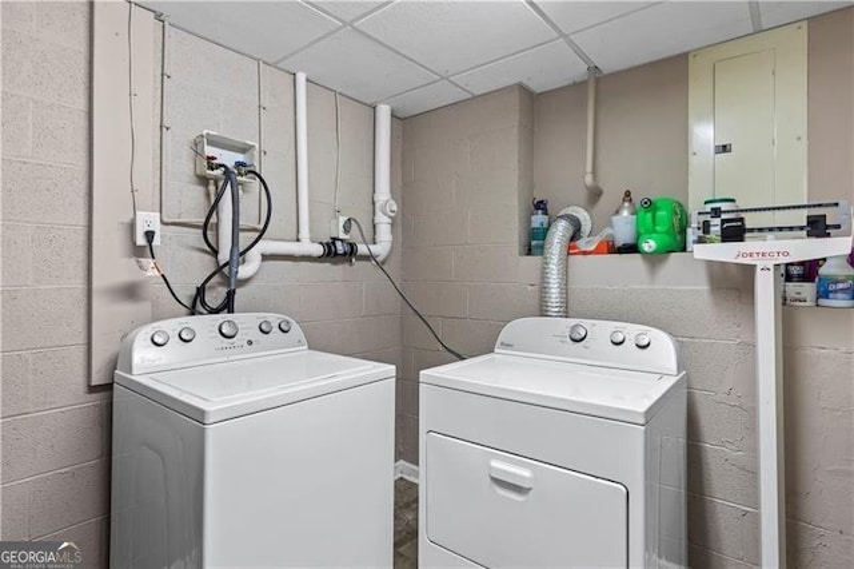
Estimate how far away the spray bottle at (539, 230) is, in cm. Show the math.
Edge pixels: (541, 199), (536, 256)
Actual span ≈ 27.3 cm
Span in the image = √((541 - 536)² + (256 - 199)²) = 57 px
Focal length ≈ 460 px
Distance from the camera = focal length · actual span / span in the image = 460 · 27.3 / 57 = 220.3 cm
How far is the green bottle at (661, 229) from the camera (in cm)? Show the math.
Edge pixels: (661, 196), (661, 254)
Actual span ≈ 22.1 cm
Span in the image = 254 - 196 = 58 px
Distance from the camera = focal length · actual span / span in the image = 460 · 22.1 / 58 = 175.3 cm
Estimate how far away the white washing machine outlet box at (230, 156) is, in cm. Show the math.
Edge pixels: (194, 152), (258, 163)
Actual span ≈ 25.5 cm
Span in the image = √((258 - 194)² + (163 - 152)²) = 65 px
Distance from the camera = focal length · actual span / span in the image = 460 · 25.5 / 65 = 180.5 cm
